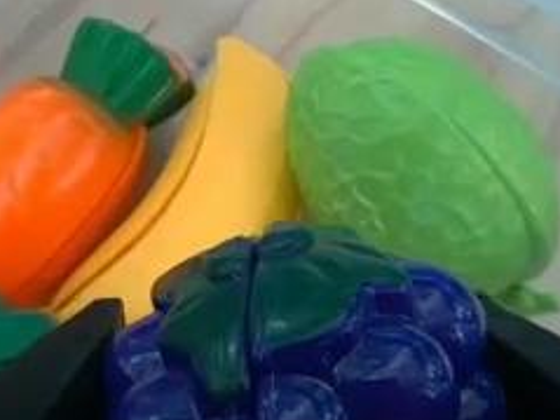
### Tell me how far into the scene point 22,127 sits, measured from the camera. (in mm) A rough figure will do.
Estimated at 161 mm.

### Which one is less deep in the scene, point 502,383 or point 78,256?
Pretty sure it's point 502,383.

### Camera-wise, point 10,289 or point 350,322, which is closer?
Pretty sure it's point 350,322.

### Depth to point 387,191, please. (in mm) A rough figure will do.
I'd say 152 mm.

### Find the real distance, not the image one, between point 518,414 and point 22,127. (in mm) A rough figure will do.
approx 118 mm

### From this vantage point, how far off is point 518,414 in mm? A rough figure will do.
87 mm, roughly.

